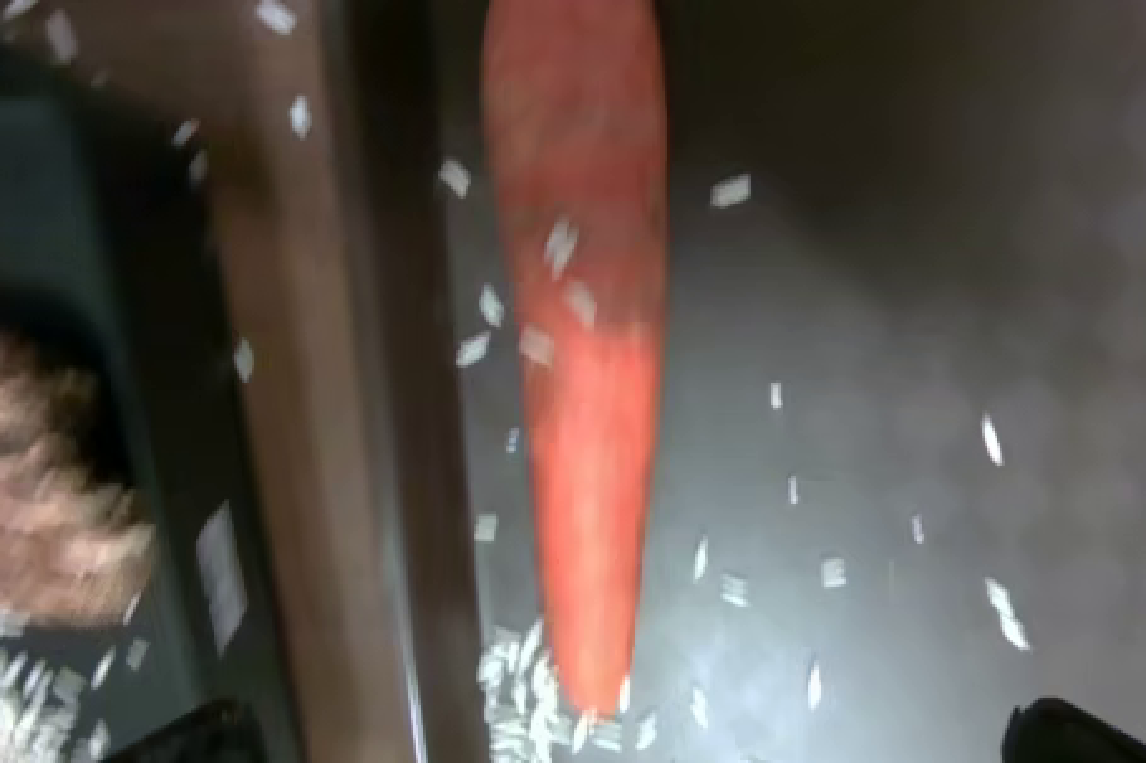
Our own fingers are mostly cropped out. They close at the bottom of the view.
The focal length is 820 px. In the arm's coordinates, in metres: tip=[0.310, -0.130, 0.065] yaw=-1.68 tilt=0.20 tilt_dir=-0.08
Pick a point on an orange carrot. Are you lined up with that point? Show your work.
Orange carrot: pixel (575, 117)
Going straight down, the gripper lands at: (638, 554)
Gap right in the picture: about -0.010 m
Gap up in the picture: about 0.074 m
Picture right, in the arm's axes = (cos(yaw), sin(yaw)) = (cos(-1.68), sin(-1.68)) = (-0.109, -0.994)
Picture up, in the arm's axes = (-sin(yaw), cos(yaw)) = (0.994, -0.109)
Move = gap right * picture right + gap up * picture up = -0.010 * (-0.109, -0.994) + 0.074 * (0.994, -0.109) = (0.075, 0.002) m
Goal = tip + move = (0.310, -0.130) + (0.075, 0.002) = (0.385, -0.128) m
Length of the move = sqrt(0.075^2 + 0.002^2) = 0.075 m
Lined up (within 0.02 m)? 0.075 >= 0.02, so no
